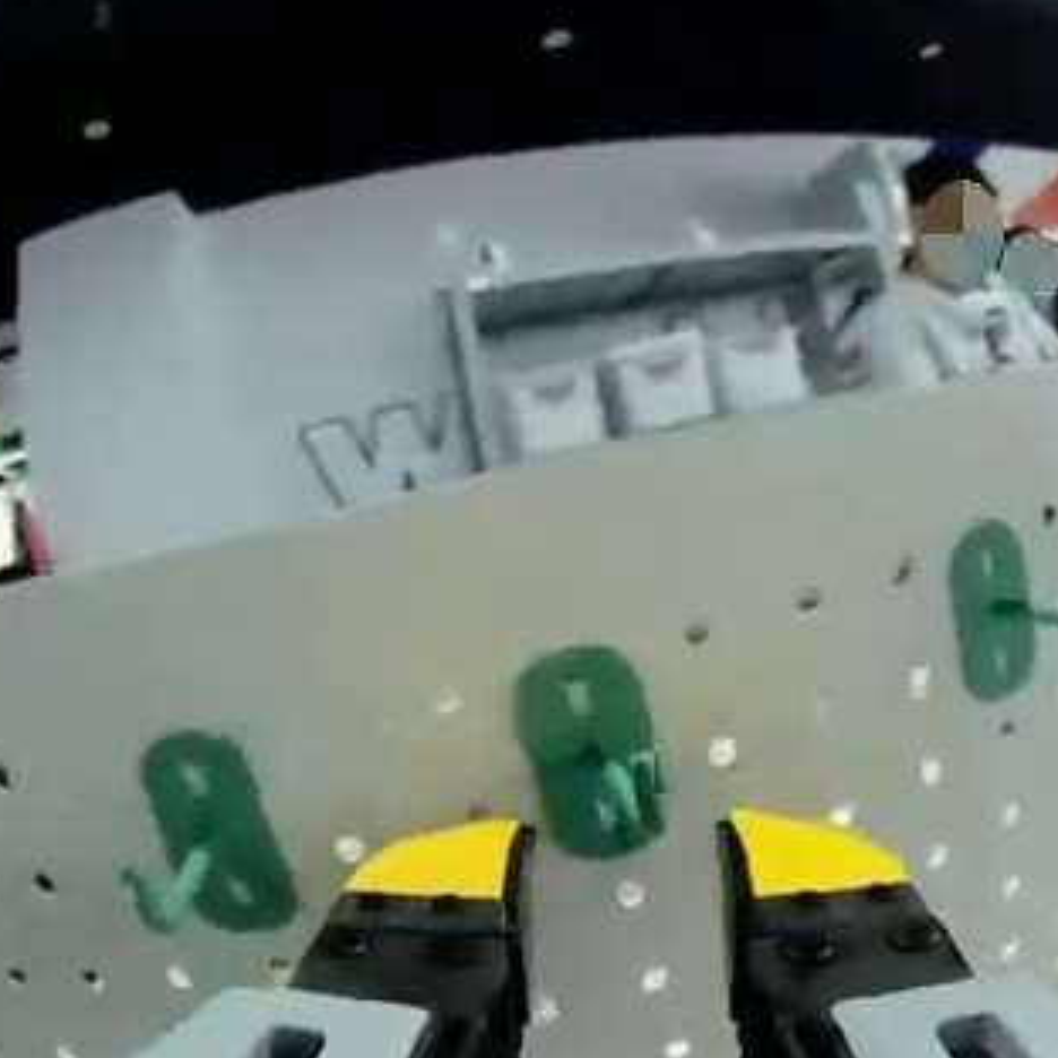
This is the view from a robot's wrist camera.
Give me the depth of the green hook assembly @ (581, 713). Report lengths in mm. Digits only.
133
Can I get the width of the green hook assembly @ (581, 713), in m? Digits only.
0.024
